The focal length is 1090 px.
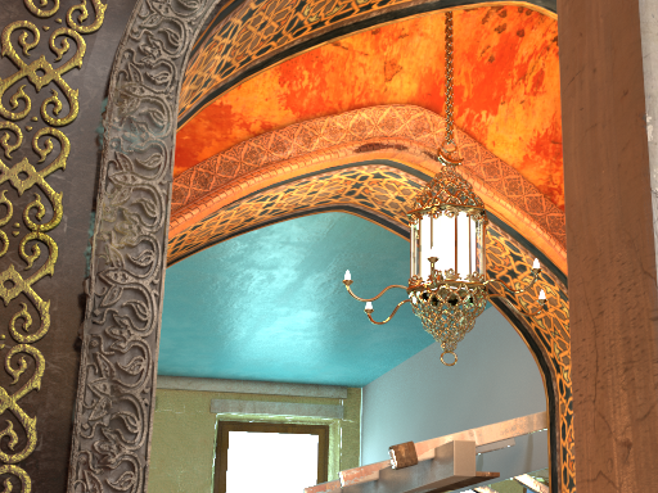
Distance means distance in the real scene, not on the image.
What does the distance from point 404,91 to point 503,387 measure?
4.30 metres

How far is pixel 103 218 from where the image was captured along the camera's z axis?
3394 millimetres

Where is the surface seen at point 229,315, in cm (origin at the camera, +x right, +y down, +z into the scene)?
(-99, 72, 1167)

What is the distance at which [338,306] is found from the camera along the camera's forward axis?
37.1 feet

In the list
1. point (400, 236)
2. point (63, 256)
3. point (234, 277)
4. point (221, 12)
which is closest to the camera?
point (63, 256)

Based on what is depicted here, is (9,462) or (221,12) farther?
(221,12)

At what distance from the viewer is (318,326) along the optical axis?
12.1 metres

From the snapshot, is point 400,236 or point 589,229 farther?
point 400,236

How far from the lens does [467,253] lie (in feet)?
20.3

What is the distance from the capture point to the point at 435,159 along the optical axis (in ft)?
24.6

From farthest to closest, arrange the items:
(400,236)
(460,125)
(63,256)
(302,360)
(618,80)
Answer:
(302,360), (400,236), (460,125), (63,256), (618,80)

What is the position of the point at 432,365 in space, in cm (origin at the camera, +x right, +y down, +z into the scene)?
(125, 139, 1269)

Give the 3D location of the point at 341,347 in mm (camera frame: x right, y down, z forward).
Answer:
(193, 1191, 12975)

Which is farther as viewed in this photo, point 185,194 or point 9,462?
point 185,194

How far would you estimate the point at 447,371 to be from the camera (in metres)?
12.2

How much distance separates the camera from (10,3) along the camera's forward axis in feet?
11.9

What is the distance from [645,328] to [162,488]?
43.3 ft

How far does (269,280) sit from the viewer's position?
34.4ft

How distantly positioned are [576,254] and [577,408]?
241 mm

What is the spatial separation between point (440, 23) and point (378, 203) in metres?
1.58

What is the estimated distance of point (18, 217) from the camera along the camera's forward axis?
3.42 meters

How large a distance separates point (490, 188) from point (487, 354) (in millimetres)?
3978

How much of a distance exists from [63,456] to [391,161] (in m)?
4.67
